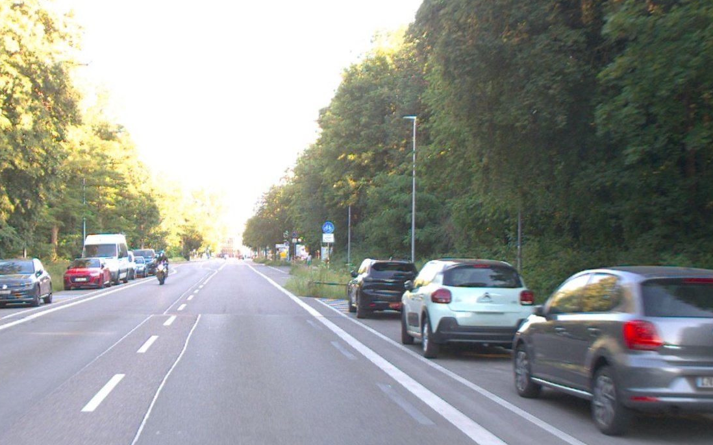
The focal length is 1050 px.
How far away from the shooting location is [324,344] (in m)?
17.7

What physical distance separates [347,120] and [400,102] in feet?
15.1

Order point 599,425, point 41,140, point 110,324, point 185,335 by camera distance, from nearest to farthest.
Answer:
point 599,425
point 185,335
point 110,324
point 41,140

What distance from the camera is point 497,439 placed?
354 inches

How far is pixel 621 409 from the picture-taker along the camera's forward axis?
9373 millimetres

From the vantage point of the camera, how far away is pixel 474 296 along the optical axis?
15911 millimetres

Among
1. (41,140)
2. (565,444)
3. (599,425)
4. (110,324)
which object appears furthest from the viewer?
(41,140)

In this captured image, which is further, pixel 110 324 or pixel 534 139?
pixel 534 139

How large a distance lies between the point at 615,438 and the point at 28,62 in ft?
162

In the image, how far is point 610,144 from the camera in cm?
2578

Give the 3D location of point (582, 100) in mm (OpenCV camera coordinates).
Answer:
(5203, -2686, 24892)

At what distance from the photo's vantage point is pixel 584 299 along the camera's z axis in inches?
415

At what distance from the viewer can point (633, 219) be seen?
25.6m

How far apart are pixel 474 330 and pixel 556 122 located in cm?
995

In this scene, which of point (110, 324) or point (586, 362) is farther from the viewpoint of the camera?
point (110, 324)

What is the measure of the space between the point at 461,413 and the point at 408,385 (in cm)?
213

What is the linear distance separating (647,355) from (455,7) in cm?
1537

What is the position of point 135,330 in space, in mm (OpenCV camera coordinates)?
(-4285, 2002, 20025)

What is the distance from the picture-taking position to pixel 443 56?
26345mm

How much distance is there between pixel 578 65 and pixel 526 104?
4.68 ft

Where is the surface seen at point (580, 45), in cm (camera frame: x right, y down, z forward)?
(476, -359, 2302)

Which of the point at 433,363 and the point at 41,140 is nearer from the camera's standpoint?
the point at 433,363

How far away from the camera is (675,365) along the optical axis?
9084 mm
